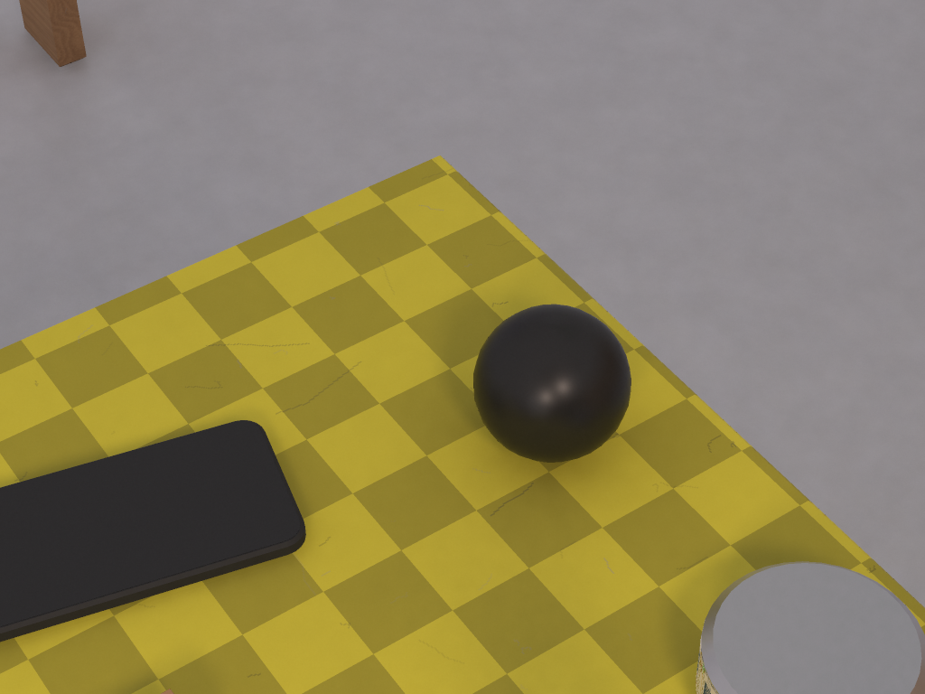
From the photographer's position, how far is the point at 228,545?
0.81m

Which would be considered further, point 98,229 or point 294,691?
point 98,229

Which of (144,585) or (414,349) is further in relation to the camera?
(414,349)

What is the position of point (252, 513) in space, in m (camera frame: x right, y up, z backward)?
(-0.087, -0.069, -0.817)

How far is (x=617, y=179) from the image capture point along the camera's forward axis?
2.18 m

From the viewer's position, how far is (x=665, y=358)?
1982 millimetres

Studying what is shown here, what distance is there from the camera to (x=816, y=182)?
2.17 metres

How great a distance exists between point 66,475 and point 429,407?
15.9 centimetres

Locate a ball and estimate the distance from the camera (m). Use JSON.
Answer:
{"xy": [552, 383], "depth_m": 0.800}

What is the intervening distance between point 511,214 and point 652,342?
243 mm

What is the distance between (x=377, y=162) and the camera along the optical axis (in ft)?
7.23

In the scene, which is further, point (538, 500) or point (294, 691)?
point (538, 500)

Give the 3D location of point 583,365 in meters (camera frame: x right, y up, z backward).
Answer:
(0.049, -0.008, -0.803)

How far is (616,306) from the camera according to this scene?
6.677 feet

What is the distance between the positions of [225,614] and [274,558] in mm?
33

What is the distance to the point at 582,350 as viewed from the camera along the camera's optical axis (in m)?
0.81

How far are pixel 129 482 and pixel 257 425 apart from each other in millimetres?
61

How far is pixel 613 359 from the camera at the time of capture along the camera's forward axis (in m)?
0.81
